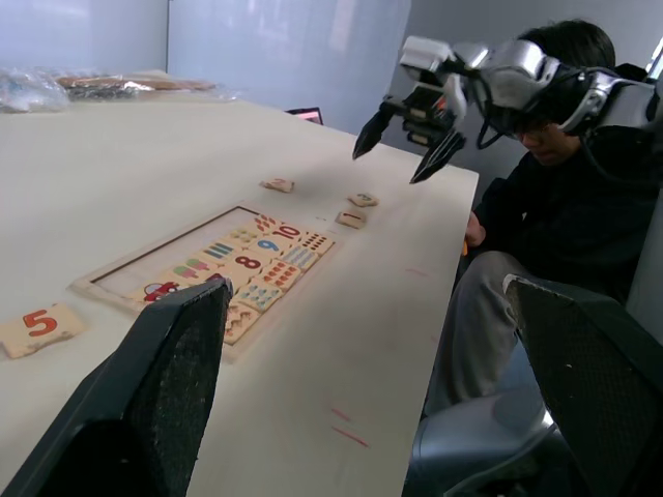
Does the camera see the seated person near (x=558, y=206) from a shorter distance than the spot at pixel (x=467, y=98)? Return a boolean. false
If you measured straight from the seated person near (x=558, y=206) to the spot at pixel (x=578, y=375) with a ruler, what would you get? 0.944 m
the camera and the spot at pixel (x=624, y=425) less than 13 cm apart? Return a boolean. true
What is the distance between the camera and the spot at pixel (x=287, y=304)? 0.299 m
